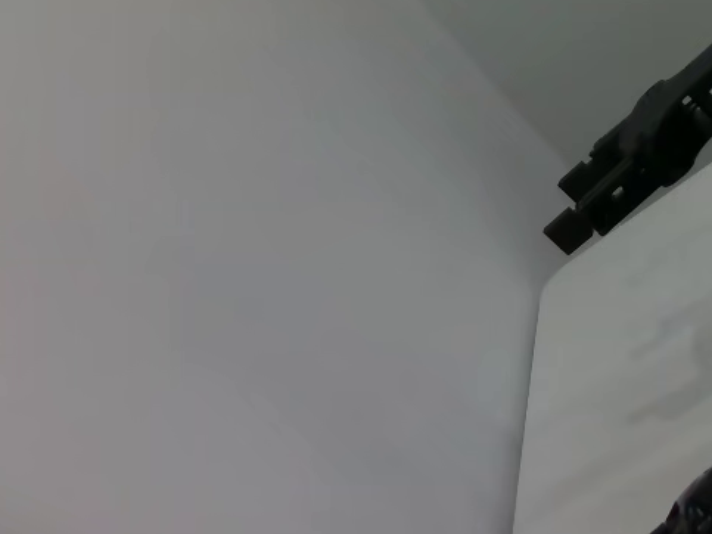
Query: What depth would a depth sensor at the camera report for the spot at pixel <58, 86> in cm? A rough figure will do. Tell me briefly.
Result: Roughly 47cm.
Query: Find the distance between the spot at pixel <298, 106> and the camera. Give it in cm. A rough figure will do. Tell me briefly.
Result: Looks like 63cm.
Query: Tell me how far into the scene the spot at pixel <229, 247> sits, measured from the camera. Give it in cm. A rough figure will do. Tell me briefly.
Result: The spot at pixel <229, 247> sits about 50cm away.
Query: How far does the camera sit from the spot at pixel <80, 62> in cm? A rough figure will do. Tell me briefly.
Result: Estimated at 49cm.
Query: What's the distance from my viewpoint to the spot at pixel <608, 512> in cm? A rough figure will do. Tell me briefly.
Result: Depth: 49cm.
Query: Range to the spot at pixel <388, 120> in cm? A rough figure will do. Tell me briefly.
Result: About 73cm.
